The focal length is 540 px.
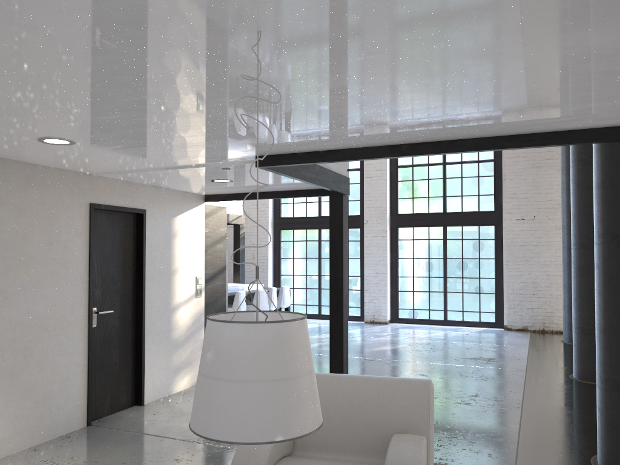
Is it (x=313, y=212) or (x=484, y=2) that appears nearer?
(x=484, y=2)

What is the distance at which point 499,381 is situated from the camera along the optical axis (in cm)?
656

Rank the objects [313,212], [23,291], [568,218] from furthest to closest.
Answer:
[313,212] > [568,218] > [23,291]

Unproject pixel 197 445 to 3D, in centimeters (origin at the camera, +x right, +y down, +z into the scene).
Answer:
(-92, 166, 435)

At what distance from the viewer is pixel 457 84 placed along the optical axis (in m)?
2.35

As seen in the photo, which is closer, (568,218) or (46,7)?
(46,7)

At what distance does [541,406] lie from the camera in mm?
5473

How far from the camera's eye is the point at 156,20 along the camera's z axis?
1.72m

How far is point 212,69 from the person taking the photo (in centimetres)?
217

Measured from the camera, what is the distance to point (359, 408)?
126 inches

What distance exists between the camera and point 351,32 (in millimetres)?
1809

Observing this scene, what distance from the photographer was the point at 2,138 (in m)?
3.44

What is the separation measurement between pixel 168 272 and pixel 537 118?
4.23 meters

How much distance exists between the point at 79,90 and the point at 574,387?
6.11m

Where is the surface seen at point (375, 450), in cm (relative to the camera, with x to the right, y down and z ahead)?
(38, 121, 309)

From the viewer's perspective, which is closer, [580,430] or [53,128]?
[53,128]

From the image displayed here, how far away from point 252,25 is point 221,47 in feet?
0.75

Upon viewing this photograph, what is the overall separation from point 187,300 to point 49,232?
2045mm

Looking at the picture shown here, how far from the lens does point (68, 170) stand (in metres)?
4.68

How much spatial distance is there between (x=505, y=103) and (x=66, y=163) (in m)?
3.38

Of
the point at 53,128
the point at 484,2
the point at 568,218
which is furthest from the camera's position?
the point at 568,218

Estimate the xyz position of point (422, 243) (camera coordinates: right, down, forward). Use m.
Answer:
(2.55, 0.05, 12.18)

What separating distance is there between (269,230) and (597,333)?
9998mm
